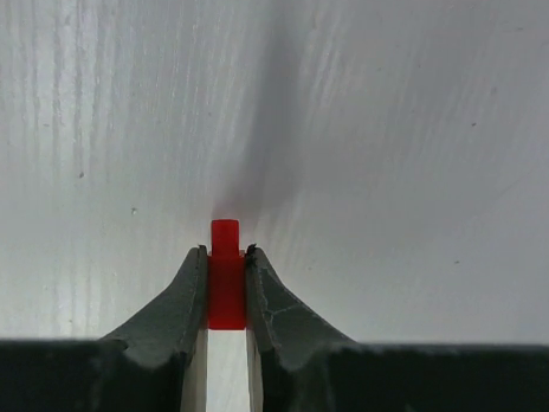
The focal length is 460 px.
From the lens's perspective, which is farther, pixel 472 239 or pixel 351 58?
pixel 472 239

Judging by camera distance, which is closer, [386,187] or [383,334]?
[386,187]

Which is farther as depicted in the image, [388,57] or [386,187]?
[386,187]

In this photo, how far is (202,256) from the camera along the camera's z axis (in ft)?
0.436

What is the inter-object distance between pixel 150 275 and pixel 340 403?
14.3 centimetres

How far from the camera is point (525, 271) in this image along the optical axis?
0.180 meters

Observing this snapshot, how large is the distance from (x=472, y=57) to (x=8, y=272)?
17.2 cm

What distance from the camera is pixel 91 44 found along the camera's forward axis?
12.8 centimetres

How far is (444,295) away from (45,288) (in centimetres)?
15.2

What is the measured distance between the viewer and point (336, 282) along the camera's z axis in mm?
176

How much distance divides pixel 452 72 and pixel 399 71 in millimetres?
16

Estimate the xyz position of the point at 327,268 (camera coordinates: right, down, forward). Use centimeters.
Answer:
(1.9, 2.3, 17.2)

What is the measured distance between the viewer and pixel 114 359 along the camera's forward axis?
0.125 ft

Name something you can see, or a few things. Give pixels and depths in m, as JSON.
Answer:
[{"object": "single cap", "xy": [226, 277], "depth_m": 0.137}]

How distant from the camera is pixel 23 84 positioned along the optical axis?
13.1 centimetres

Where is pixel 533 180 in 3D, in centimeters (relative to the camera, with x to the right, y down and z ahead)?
(8.6, -0.9, 16.1)

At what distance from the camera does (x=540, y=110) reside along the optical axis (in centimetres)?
14.9

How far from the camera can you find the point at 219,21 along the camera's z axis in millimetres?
128
